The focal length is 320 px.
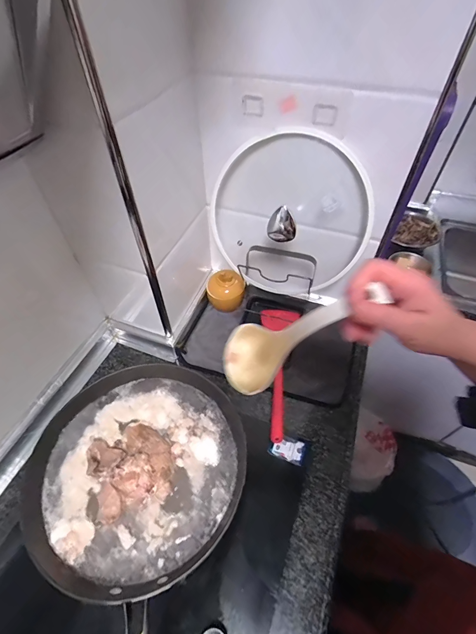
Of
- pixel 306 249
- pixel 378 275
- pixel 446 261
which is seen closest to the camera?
pixel 378 275

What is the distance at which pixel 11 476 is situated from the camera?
1.918ft

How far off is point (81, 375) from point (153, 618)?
0.442 m

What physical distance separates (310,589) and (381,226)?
62.1cm

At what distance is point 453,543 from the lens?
1.272m

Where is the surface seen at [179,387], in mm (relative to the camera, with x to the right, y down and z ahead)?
(-102, 124, 557)

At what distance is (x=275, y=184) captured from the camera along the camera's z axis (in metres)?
0.692

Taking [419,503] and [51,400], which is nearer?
[51,400]

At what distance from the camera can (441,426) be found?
4.320 feet

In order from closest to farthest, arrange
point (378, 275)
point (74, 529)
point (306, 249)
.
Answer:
point (378, 275) < point (74, 529) < point (306, 249)

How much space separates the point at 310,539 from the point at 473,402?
361 mm

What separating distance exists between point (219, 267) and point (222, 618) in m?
0.689

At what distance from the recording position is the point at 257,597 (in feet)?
1.544

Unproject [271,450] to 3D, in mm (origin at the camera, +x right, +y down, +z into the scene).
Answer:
(62, 250, 593)

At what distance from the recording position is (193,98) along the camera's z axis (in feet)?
1.675

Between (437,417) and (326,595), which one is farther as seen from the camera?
(437,417)

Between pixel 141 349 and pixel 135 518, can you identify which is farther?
pixel 141 349

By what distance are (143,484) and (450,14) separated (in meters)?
0.725

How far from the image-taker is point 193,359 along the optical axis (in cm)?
73.5

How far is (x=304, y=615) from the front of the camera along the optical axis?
0.460 meters

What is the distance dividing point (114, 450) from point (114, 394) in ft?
0.335

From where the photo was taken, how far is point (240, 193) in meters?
0.764

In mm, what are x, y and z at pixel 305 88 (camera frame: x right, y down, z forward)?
(103, -346, 481)
